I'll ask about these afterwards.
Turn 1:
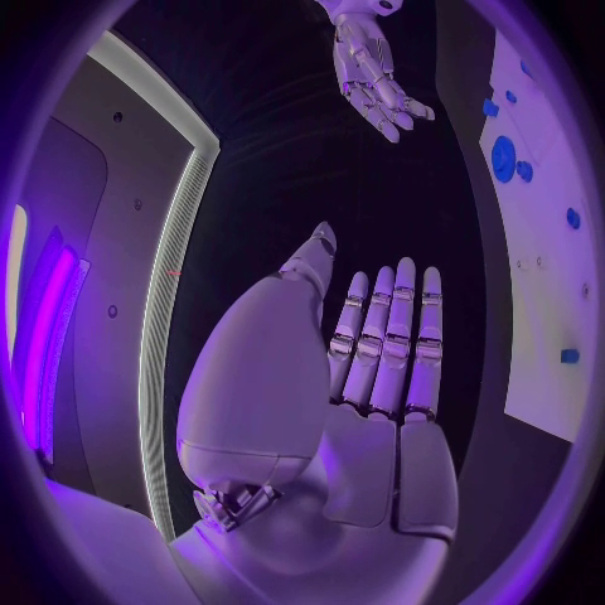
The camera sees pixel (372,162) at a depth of 709 millimetres.
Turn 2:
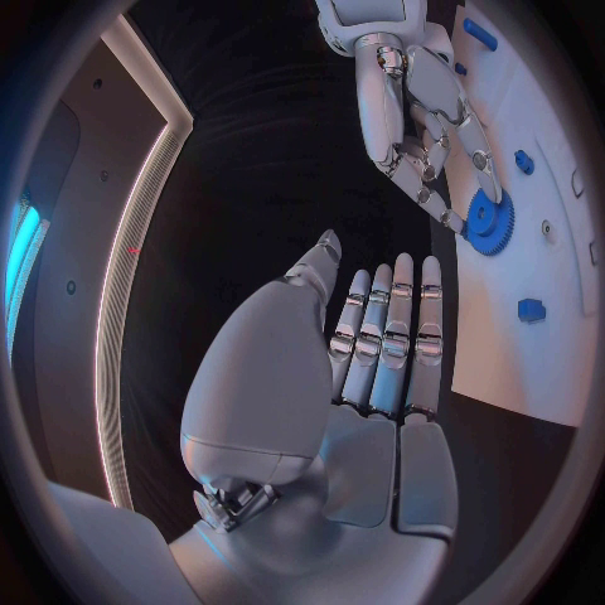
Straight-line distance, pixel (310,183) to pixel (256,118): 677 millimetres.
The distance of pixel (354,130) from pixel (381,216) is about 493 millimetres.
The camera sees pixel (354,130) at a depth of 757 millimetres.
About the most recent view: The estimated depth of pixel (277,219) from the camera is 742 millimetres.
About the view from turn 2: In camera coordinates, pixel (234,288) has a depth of 728 millimetres.
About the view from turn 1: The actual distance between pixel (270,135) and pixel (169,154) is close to 784 millimetres.
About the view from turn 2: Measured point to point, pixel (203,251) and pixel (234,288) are 269 millimetres apart.
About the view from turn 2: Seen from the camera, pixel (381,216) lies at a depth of 650 millimetres.
